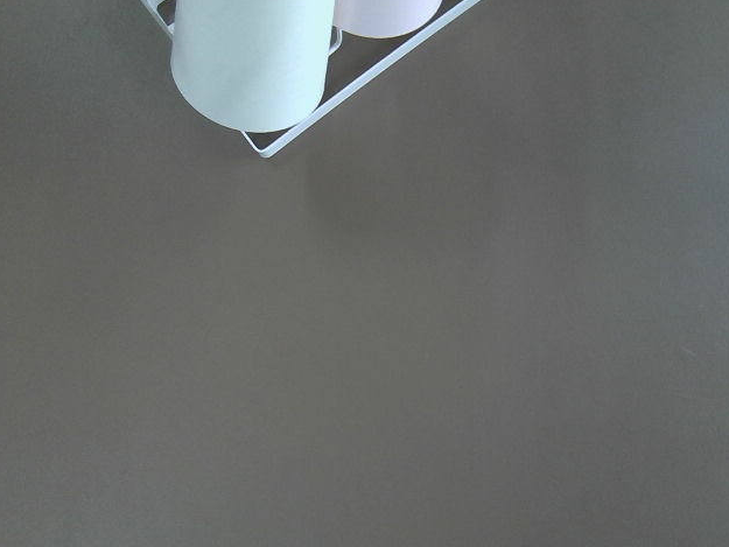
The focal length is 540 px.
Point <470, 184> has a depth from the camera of 31.1 cm.
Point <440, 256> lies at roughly 30.9 cm from the camera.
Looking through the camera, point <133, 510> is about 29.8 cm away.
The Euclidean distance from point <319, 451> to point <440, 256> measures 12.9 cm.
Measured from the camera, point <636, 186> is 31.4 cm away.
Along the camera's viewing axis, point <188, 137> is 31.2 cm out.
